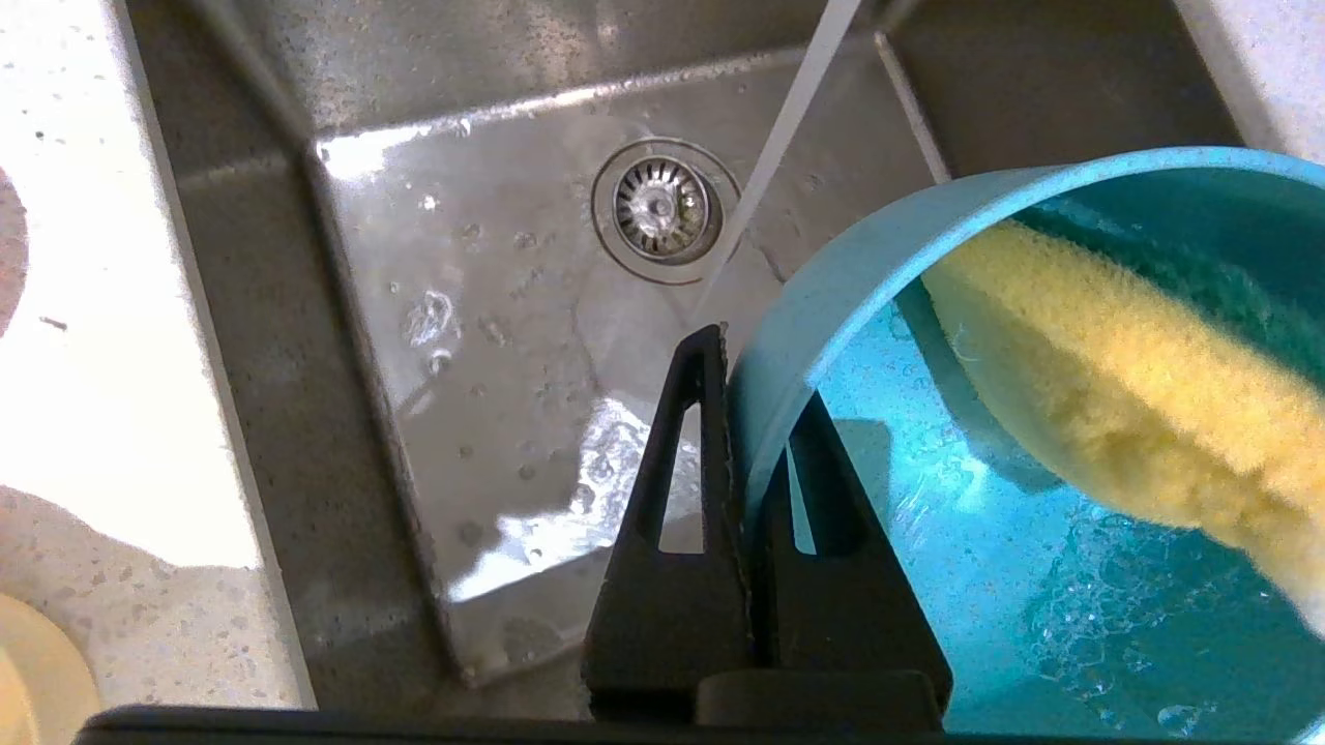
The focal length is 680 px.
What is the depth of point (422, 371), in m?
0.44
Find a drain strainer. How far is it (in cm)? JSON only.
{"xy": [665, 187], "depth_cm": 50.5}
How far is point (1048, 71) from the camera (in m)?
0.44
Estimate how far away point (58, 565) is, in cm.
20.1
